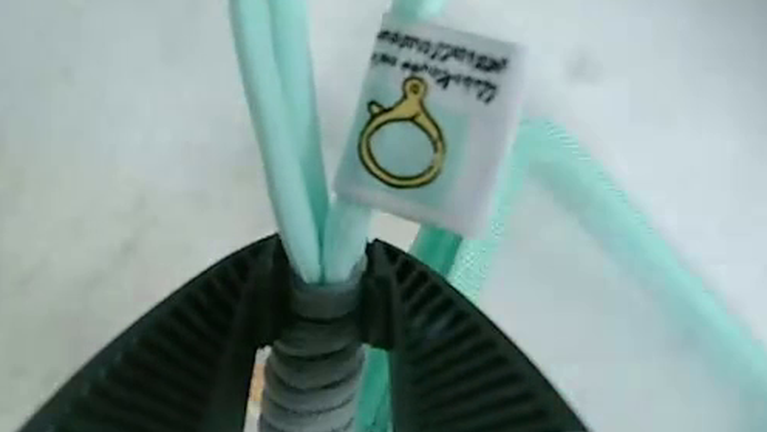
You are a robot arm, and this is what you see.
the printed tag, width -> 1.0 inches
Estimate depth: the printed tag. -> 4.2 inches
